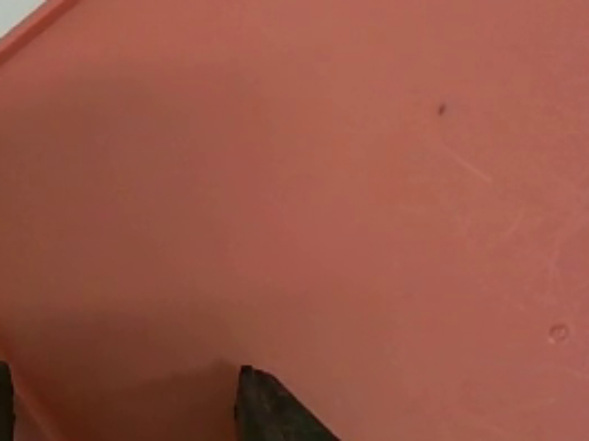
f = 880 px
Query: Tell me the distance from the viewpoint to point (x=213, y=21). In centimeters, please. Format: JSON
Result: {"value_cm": 15.4}
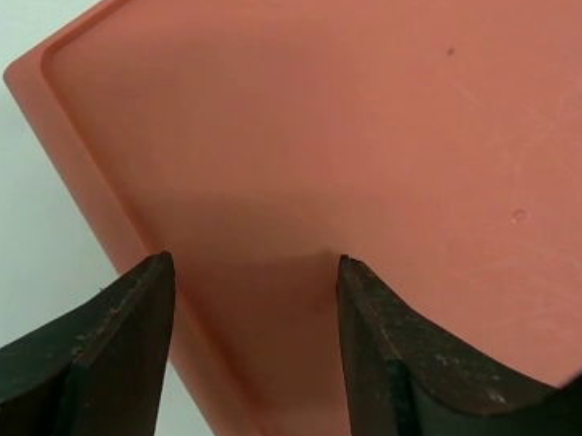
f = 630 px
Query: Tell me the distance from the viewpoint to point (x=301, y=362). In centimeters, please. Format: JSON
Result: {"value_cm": 15.8}
